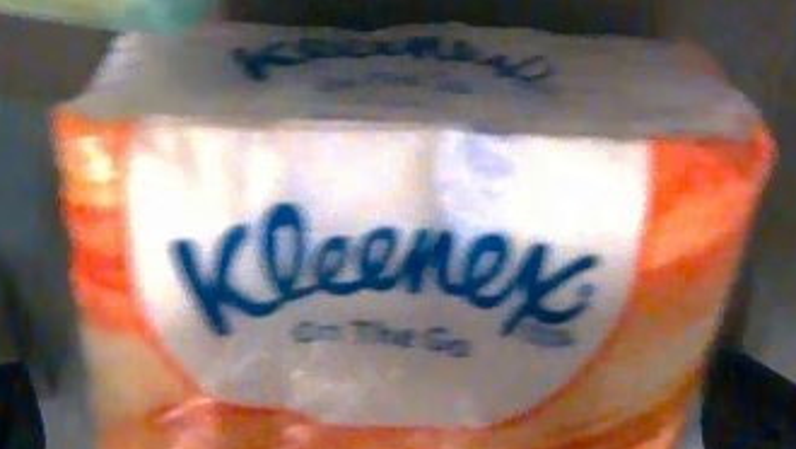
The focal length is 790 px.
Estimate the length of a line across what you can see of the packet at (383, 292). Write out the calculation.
Actual size ~ 5.8 cm
Edge pixels: (75, 292), (727, 292)
Apparent size = 727 - 75 = 652 px
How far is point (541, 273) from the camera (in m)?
0.065
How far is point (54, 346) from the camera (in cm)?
10.1
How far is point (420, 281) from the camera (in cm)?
6.6
